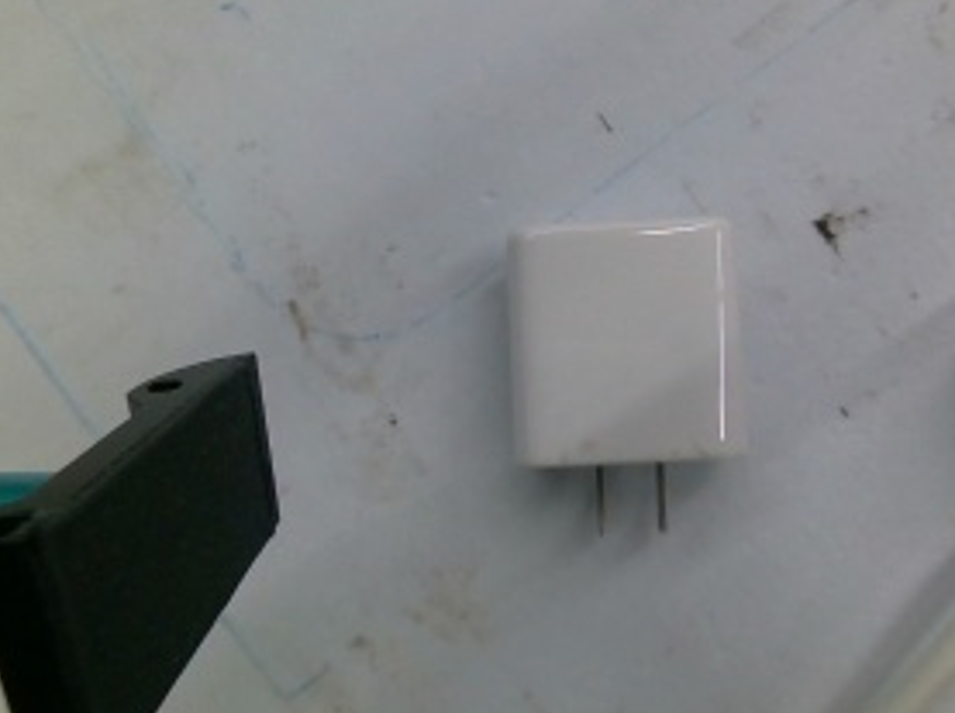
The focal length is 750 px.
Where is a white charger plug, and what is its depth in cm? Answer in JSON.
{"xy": [622, 339], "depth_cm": 15.1}
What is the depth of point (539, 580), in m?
0.17
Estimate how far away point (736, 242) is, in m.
0.18
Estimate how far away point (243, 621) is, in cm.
17.4
